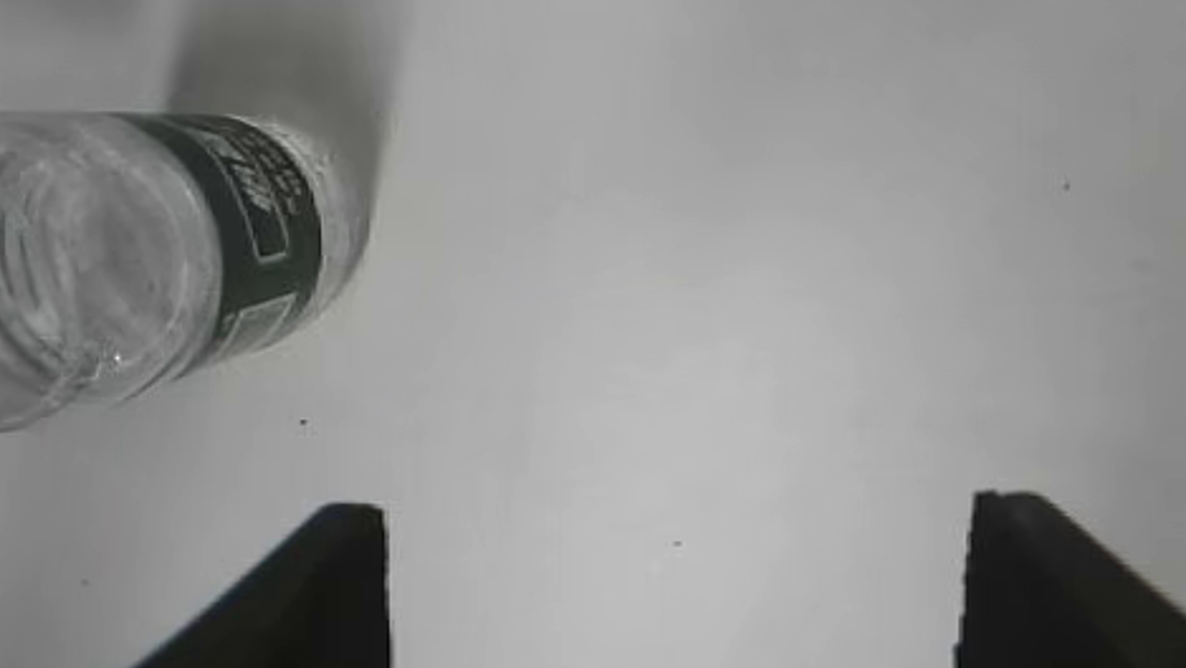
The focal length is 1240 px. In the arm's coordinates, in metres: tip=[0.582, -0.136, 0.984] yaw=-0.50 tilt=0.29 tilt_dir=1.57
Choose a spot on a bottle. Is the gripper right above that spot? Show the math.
Bottle: pixel (117, 264)
Where the gripper would land: (773, 292)
Error right in the image ≈ -0.108 m
Error up in the image ≈ 0.020 m
Image right, in the arm's axes = (cos(yaw), sin(yaw)) = (cos(-0.50), sin(-0.50)) = (0.878, -0.479)
Image up, in the arm's axes = (-sin(yaw), cos(yaw)) = (0.479, 0.878)
Move = error right × image right + error up × image up = -0.108 × (0.878, -0.479) + 0.020 × (0.479, 0.878) = (-0.085, 0.069) m
Target = tip + move = (0.582, -0.136) + (-0.085, 0.069) = (0.497, -0.067) m
Length of the move = √((-0.085)² + 0.069²) = 0.109 m
Lined up (within 0.02 m)? 0.109 ≥ 0.02, so no
